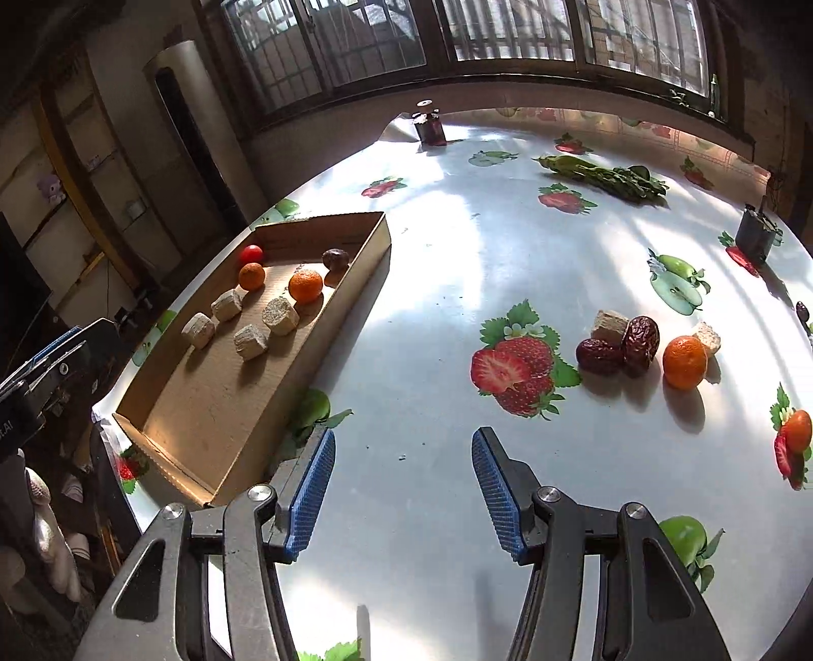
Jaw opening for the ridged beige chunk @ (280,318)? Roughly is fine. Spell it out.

twenty-eight millimetres

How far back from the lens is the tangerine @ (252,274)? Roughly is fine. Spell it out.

three hundred ten millimetres

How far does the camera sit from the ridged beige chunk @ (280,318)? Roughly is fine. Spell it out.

two hundred fifty-one millimetres

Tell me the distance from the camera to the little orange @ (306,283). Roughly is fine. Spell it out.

two hundred sixty-nine millimetres

